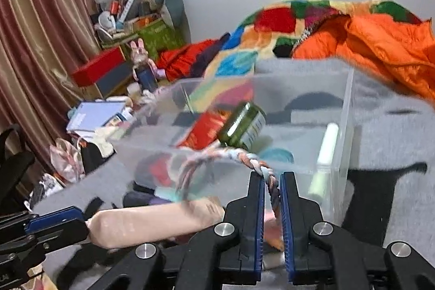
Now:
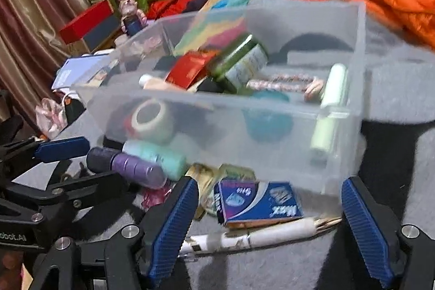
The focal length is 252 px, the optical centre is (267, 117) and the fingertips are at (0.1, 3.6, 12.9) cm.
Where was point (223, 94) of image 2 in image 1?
[237, 150]
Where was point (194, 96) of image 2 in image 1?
[213, 152]
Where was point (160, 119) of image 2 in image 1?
[183, 170]
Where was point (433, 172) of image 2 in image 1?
[409, 208]
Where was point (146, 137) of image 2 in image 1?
[173, 184]
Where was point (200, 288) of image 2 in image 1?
out of view
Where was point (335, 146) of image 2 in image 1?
[326, 193]
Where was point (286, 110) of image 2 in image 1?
[288, 166]
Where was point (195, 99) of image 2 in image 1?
[214, 154]
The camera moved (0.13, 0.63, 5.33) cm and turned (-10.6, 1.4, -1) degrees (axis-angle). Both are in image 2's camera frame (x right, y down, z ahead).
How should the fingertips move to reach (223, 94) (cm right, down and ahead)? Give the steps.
Match in image 1: (237, 150)
Lens distortion: small
Without the rotation = (237, 150) rotated by (10.6, -1.4, 1) degrees = (231, 103)
Shift in y = 103 - 94 = 9 px, too small to triangulate
Depth by eye ≈ 23.4 cm
Right of the camera = (x - centre x) * depth / focal length = (223 - 267) * 23.4 / 252 = -4.1 cm
Down from the camera = (y - centre y) * depth / focal length = (94 - 117) * 23.4 / 252 = -2.1 cm
From the fingertips = (right, down, depth) - fingertips = (-4.1, -2.1, 23.4) - (0.1, 3.6, 12.9) = (-4.2, -5.7, 10.5) cm
Between the fingers? no
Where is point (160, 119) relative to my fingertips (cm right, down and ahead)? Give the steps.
Match in image 1: (183, 170)
Lens distortion: too large to triangulate
Depth by eye ≈ 16.4 cm
Right of the camera ≈ -7.5 cm
Down from the camera ≈ 0.1 cm
From the fingertips = (right, down, depth) - fingertips = (-7.5, 0.1, 16.4) - (0.1, 3.6, 12.9) = (-7.6, -3.5, 3.5) cm
Between the fingers? no
